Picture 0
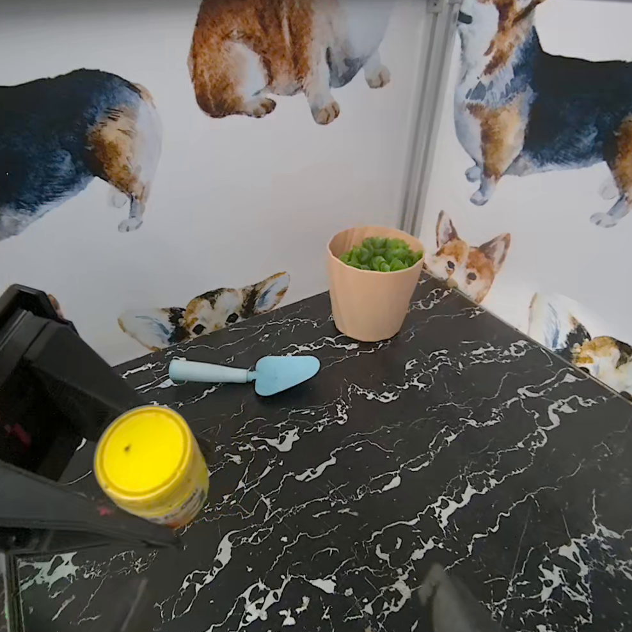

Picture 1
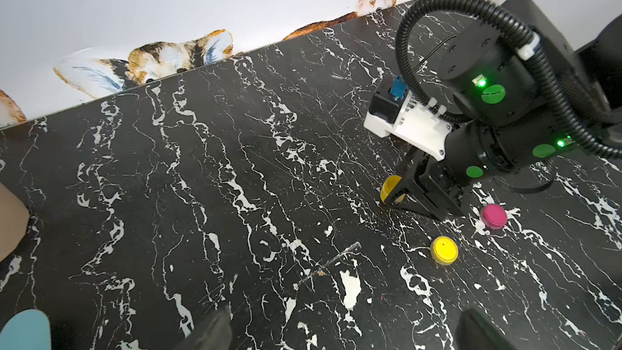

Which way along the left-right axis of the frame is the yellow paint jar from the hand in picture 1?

Right

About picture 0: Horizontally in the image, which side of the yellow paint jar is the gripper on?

Right

